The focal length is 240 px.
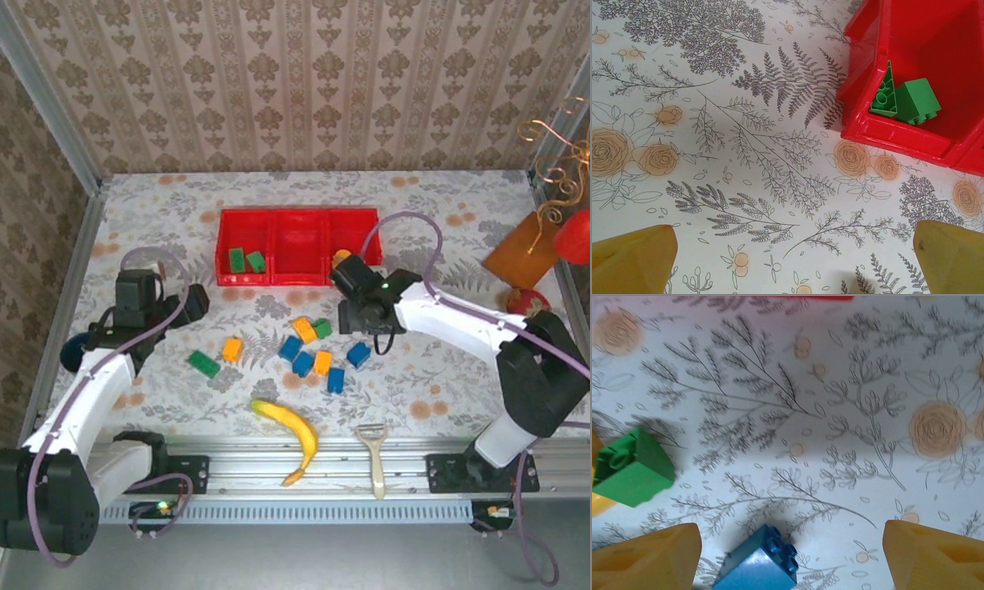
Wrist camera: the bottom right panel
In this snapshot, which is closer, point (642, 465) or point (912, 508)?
point (642, 465)

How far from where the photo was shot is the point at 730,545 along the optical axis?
0.17 meters

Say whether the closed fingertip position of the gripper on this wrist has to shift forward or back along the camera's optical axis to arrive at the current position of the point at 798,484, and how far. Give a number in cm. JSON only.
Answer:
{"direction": "forward", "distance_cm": 7.0}

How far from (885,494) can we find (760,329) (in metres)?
0.14

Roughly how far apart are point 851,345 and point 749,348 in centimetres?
6.7

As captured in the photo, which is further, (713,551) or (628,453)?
(713,551)

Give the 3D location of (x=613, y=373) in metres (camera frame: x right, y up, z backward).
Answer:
(-0.116, 0.046, -0.155)

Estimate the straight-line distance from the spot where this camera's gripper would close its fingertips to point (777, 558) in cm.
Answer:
5.4

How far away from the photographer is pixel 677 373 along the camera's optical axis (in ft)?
0.51

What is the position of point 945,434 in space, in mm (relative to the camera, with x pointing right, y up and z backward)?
(107, 6, -163)

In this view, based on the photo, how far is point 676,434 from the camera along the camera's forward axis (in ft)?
0.52

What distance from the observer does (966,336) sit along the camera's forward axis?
158 millimetres

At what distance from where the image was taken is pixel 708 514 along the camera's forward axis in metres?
0.16

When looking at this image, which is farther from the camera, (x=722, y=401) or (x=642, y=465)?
(x=722, y=401)

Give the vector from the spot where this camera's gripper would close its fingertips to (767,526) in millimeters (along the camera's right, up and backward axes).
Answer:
(-16, -22, -70)

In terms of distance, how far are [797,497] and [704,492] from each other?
2.47 inches

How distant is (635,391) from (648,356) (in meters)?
0.02

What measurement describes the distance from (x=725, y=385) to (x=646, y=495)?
0.277 feet

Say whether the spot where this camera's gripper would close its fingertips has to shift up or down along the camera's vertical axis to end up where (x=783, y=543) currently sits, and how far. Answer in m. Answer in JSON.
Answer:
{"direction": "down", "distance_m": 0.031}

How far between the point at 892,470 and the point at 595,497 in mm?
195

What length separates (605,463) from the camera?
0.470ft

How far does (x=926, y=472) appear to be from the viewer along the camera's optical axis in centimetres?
16.5

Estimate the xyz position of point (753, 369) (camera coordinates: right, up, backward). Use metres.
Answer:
(-0.024, 0.048, -0.157)

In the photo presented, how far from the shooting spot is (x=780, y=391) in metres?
0.16

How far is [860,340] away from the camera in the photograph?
157 mm
